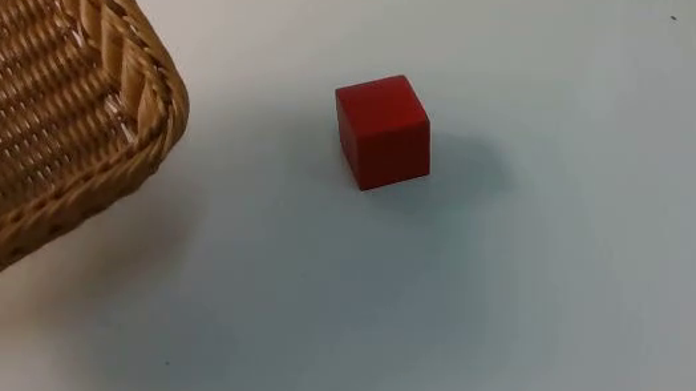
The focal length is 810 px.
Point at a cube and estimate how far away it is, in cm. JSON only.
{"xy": [383, 133], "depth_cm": 50.2}
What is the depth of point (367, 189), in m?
0.537
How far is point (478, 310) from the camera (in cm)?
47.1
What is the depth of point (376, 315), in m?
0.469
